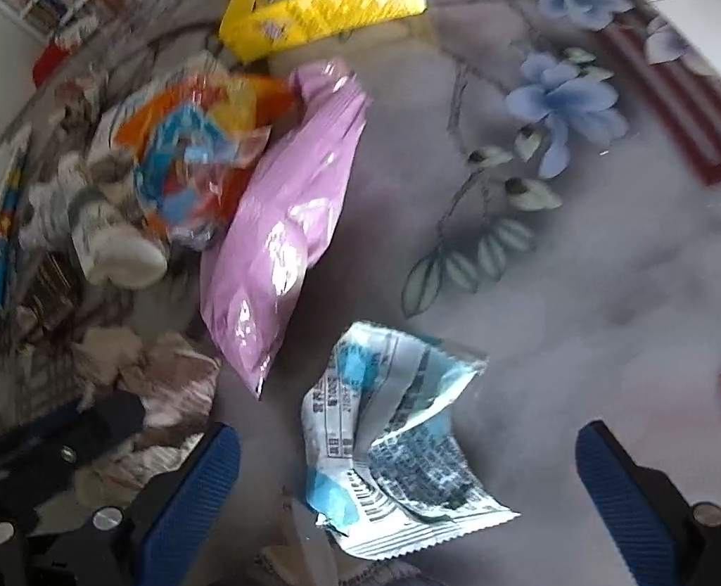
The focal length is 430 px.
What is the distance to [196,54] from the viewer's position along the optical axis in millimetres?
308

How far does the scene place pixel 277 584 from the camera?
0.16 m

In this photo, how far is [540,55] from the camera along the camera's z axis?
182 mm

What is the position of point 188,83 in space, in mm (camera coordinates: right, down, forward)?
(-85, -101, 181)

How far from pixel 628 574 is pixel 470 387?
0.10m

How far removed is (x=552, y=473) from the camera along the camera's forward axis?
0.435 feet

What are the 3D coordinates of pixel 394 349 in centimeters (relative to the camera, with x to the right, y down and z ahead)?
(1.1, 1.9, 14.4)

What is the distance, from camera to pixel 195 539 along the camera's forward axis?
0.08 meters

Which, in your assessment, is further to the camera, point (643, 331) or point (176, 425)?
point (176, 425)

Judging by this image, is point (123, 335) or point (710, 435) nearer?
point (710, 435)

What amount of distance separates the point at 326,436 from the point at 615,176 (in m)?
0.15

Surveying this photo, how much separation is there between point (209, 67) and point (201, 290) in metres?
0.15

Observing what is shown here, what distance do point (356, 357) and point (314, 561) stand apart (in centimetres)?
9.4

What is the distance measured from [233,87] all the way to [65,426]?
147 millimetres

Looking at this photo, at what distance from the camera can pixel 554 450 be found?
0.13 m

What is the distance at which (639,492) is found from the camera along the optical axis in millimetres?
69

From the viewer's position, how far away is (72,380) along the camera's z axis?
0.25 meters

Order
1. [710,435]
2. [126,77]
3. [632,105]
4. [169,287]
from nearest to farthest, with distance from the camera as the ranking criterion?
[710,435]
[632,105]
[169,287]
[126,77]

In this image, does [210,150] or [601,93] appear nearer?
[210,150]

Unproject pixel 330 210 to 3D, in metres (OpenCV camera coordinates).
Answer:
(-0.012, -0.031, 0.164)

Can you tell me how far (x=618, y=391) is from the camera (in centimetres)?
13.1

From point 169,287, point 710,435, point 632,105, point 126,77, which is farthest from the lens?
point 126,77

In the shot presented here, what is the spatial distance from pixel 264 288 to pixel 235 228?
0.084 ft
